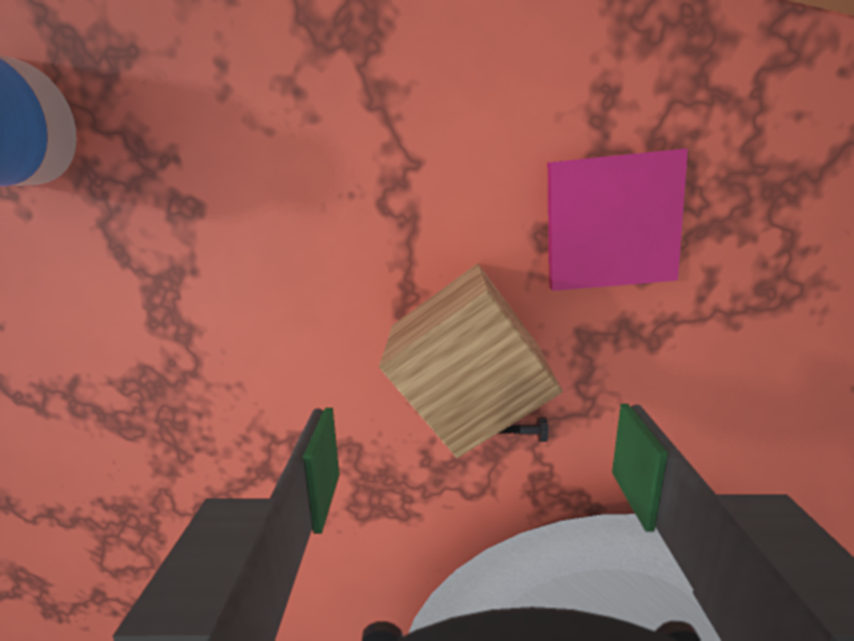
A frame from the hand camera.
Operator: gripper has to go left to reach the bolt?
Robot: Nope
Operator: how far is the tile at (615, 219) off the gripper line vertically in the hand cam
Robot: Up 5.0 cm
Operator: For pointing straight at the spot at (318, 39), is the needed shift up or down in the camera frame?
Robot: Up
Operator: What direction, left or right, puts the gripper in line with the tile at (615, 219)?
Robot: Right
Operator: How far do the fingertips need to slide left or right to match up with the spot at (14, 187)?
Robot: Left 19.8 cm
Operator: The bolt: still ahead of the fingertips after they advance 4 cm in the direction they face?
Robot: Yep
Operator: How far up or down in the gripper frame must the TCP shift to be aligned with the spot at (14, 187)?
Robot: Up 6.2 cm
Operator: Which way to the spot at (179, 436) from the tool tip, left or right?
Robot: Left
